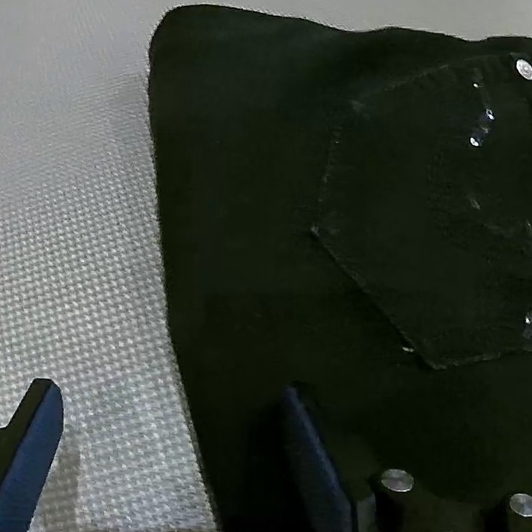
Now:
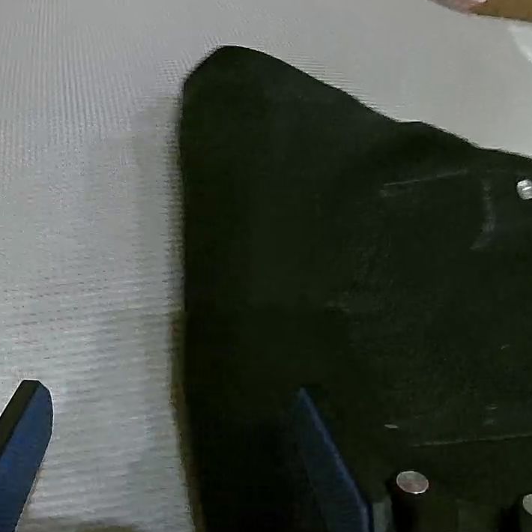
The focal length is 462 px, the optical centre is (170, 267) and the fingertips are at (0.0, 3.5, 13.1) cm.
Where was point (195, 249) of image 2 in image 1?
[162, 200]
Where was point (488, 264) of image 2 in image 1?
[491, 156]
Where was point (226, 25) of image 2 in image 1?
out of view
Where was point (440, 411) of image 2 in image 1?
[461, 326]
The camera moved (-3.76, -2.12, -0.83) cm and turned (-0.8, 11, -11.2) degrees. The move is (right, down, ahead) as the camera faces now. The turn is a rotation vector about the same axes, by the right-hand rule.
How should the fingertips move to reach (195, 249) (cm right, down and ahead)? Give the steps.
Same point in image 1: (162, 200)
Lens distortion: small
Corrected for the turn = (162, 200) rotated by (0.8, -11, 11.2) degrees = (87, 183)
Disparity in x = 87 - 195 = -108 px
Pixels from centre = 87 - 170 = -83 px
Depth = (focal length × move right - pixels from centre × move ahead) / disparity = (462 × (-3.76) - (-83) × (-0.83)) / (-108) = (-1737.12 - 68.89) / (-108) = -1806.01 / (-108) = 16.7 cm
Right of the camera = (x - centre x) × depth / focal length = (195 - 170) × 16.7 / 462 = 0.9 cm
Down from the camera = (y - centre y) × depth / focal length = (249 - 267) × 16.7 / 462 = -0.7 cm
Offset = (right, down, depth) - fingertips = (0.9, -0.7, 16.7) - (0.0, 3.5, 13.1) = (0.9, -4.2, 3.6) cm
Between the fingers? no
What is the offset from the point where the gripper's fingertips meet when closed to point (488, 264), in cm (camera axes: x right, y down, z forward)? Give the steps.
Same point in image 1: (491, 156)
Lens distortion: noticeable, but triangulation still works here
Corrected for the turn = (491, 156) rotated by (0.8, -11, 11.2) degrees = (388, 211)
Disparity in x = 388 - 488 = -100 px
Pixels from centre = 388 - 170 = 218 px
Depth = (focal length × move right - pixels from centre × move ahead) / disparity = (462 × (-3.76) - 218 × (-0.83)) / (-100) = (-1737.12 - (-180.94)) / (-100) = -1556.18 / (-100) = 15.6 cm
Right of the camera ≈ 13.0 cm
Down from the camera ≈ -0.1 cm
Offset = (right, down, depth) - fingertips = (13.0, -0.1, 15.6) - (0.0, 3.5, 13.1) = (13.0, -3.6, 2.5) cm
Between the fingers? no
